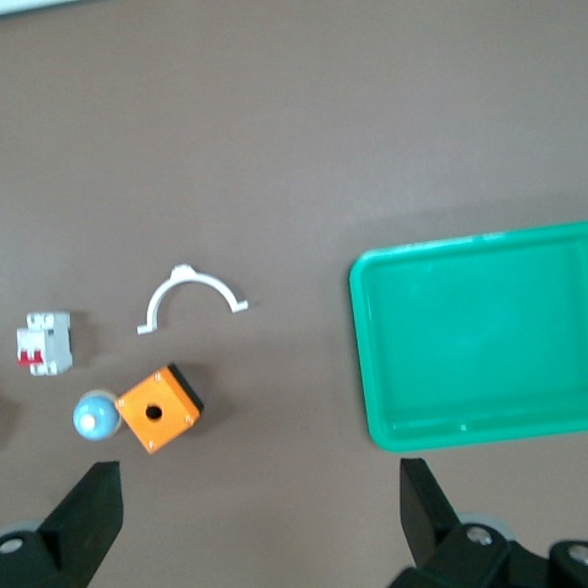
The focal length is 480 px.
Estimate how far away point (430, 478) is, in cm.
13.3
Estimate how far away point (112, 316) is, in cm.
64.6
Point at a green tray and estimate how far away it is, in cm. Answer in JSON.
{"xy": [491, 337], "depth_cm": 62.1}
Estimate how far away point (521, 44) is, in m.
0.592
